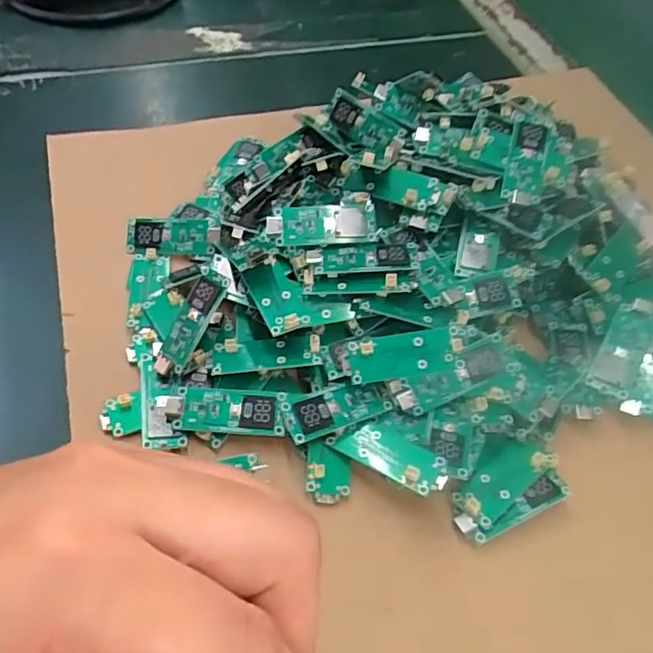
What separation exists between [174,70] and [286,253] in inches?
8.48

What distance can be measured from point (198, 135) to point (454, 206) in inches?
6.97

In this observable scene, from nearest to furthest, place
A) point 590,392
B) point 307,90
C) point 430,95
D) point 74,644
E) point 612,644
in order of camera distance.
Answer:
point 74,644 < point 612,644 < point 590,392 < point 430,95 < point 307,90

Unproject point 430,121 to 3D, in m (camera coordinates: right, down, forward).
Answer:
(0.055, -0.110, 0.313)

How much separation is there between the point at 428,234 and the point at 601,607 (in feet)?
0.569

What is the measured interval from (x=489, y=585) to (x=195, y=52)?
0.381m

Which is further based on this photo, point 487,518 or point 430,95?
point 430,95

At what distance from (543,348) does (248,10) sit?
346 mm

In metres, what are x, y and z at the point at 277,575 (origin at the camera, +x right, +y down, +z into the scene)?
(-0.010, 0.051, 0.123)

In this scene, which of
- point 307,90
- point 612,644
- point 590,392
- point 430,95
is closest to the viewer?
point 612,644

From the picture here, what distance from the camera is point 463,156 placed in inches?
11.66

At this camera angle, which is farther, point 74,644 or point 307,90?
point 307,90

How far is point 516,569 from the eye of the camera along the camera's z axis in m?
0.246

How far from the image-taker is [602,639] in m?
0.240

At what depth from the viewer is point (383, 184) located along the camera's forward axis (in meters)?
0.293

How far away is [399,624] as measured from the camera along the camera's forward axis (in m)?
0.227

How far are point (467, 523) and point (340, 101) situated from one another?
0.222 m

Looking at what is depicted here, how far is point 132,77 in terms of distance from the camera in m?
0.402

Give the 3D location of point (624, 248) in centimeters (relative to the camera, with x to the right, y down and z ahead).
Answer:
(15.3, -4.1, 30.9)

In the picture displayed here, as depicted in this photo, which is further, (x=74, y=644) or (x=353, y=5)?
(x=353, y=5)

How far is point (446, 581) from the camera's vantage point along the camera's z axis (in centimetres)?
23.9

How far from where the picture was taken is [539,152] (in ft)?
0.967

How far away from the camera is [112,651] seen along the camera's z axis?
10.5 centimetres
